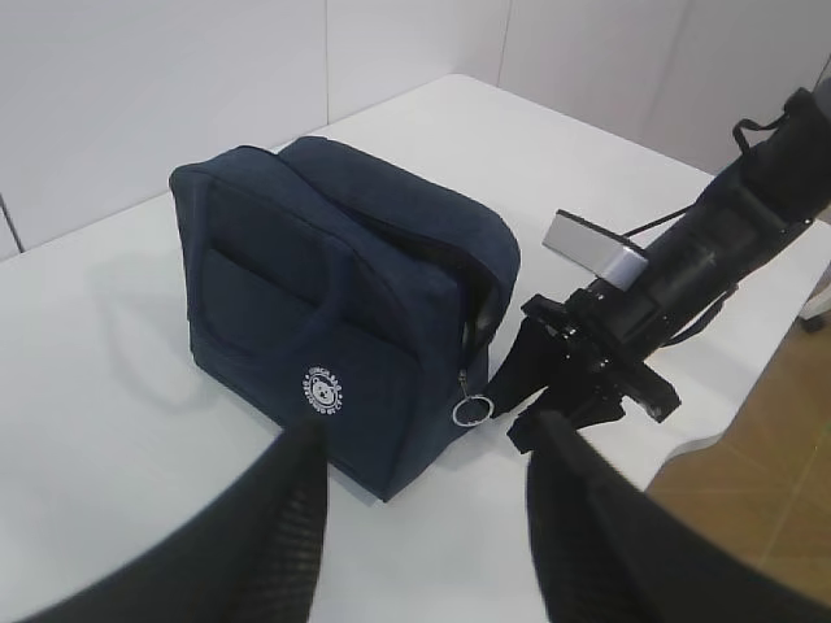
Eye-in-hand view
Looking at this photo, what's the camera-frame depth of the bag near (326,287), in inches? Its depth is about 15.2in.
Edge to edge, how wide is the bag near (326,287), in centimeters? Best guess: 23.5cm.
